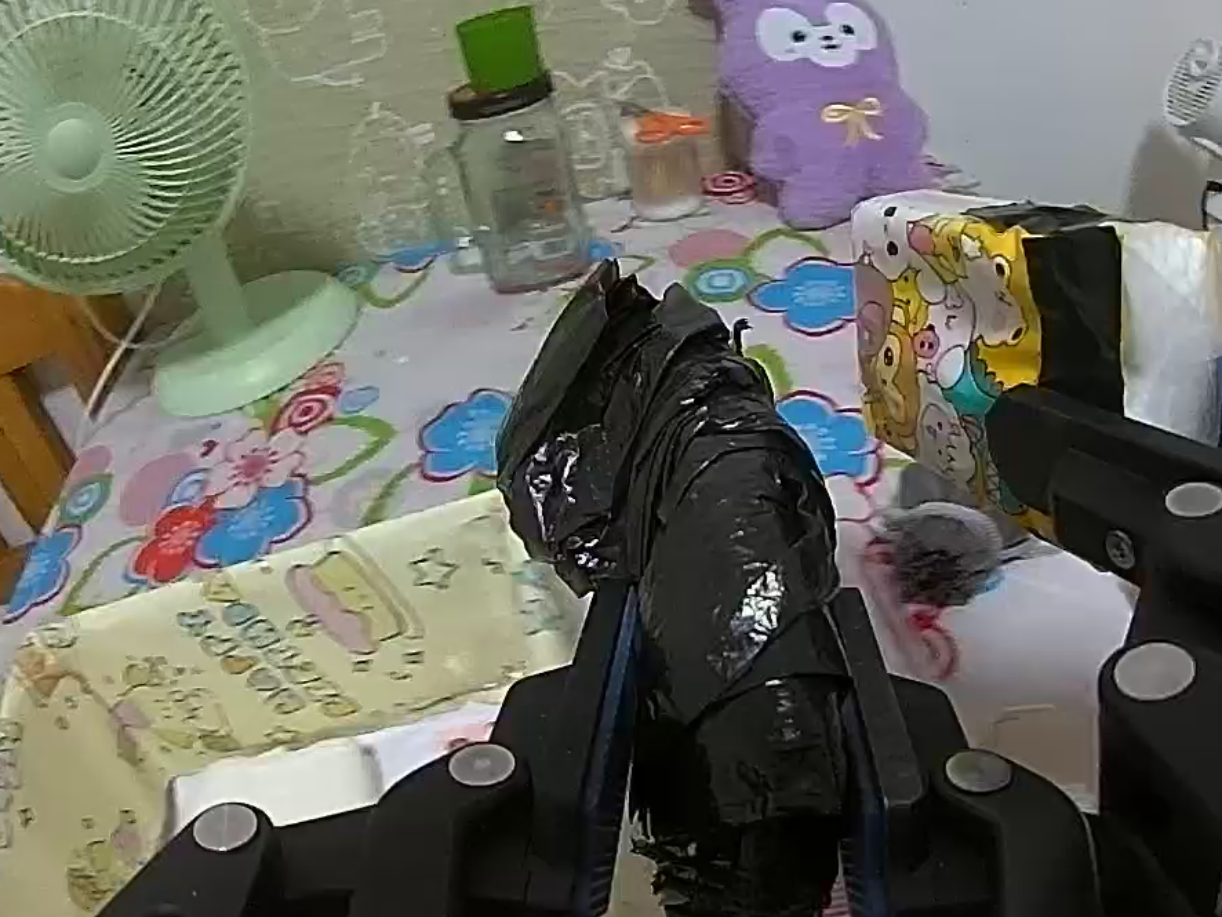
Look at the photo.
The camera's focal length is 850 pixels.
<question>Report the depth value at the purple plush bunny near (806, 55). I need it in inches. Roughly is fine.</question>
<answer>23 inches</answer>
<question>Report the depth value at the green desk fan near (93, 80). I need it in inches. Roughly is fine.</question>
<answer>13 inches</answer>
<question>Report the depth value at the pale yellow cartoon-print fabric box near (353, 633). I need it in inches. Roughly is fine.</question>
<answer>10 inches</answer>
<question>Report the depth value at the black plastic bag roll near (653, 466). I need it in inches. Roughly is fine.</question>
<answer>4 inches</answer>
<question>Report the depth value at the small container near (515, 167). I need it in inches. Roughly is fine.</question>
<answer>21 inches</answer>
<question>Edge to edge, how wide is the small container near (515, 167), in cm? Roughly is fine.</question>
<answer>7 centimetres</answer>
